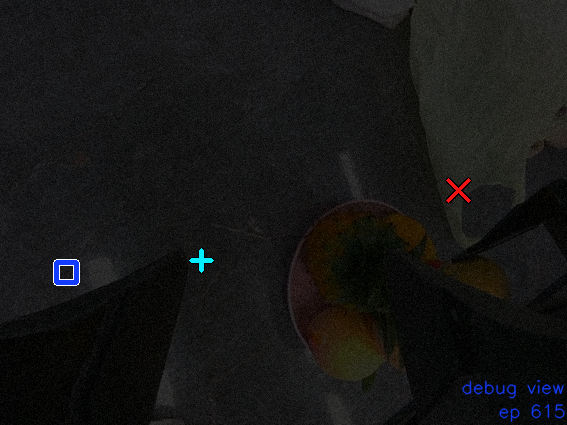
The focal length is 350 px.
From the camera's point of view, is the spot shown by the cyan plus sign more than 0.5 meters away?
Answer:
No
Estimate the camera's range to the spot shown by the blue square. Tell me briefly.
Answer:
Roughly 0.313 meters.
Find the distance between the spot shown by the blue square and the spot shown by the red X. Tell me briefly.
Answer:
Around 0.458 meters.
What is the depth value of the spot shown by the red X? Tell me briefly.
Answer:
Roughly 0.456 meters from the viewpoint.
